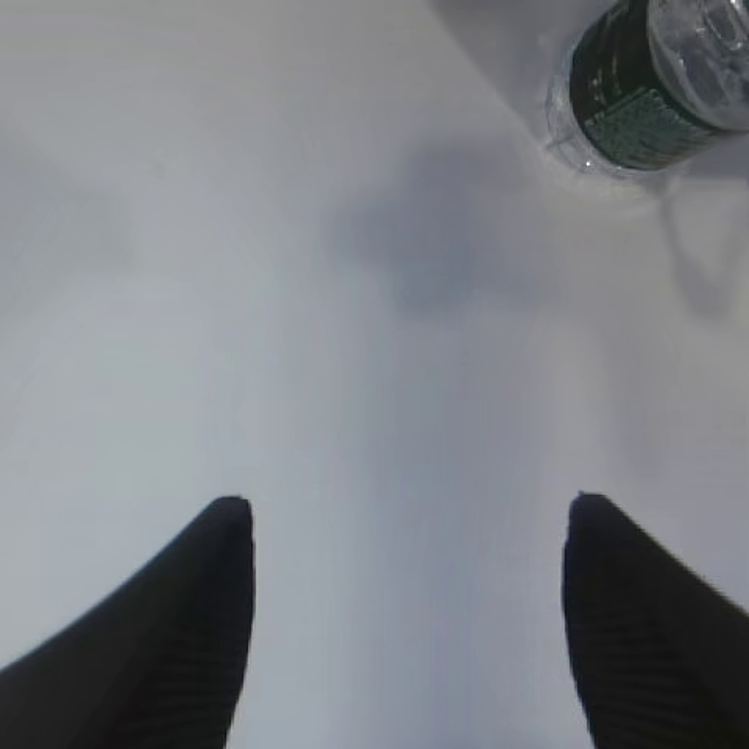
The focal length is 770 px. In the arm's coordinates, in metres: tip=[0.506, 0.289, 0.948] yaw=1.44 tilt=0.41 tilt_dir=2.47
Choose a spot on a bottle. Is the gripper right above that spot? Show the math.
Bottle: at (678, 78)
Where the gripper would land: (303, 433)
Offset right in the picture ≈ 0.104 m
Offset up in the picture ≈ 0.116 m
Picture right, in the arm's axes = (cos(yaw), sin(yaw)) = (cos(1.44), sin(1.44)) = (0.130, 0.991)
Picture up, in the arm's axes = (-sin(yaw), cos(yaw)) = (-0.991, 0.130)
Move = offset right × picture right + offset up × picture up = 0.104 × (0.130, 0.991) + 0.116 × (-0.991, 0.130) = (-0.101, 0.118) m
New position = tip + move = (0.506, 0.289) + (-0.101, 0.118) = (0.405, 0.407) m
Length of the move = √((-0.101)² + 0.118²) = 0.155 m
Lined up (within 0.02 m)? 0.155 ≥ 0.02, so no
